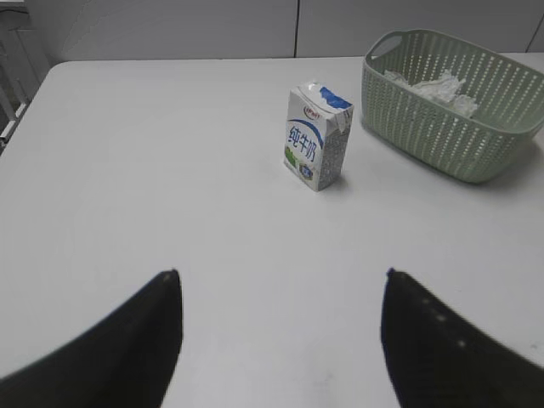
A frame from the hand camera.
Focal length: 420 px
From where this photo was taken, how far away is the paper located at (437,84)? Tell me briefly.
The depth is 57.1 cm.
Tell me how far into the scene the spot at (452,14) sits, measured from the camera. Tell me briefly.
Roughly 70.8 cm from the viewpoint.
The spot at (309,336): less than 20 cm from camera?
No.
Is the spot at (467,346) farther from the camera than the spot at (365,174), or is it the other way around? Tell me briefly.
It's the spot at (365,174).
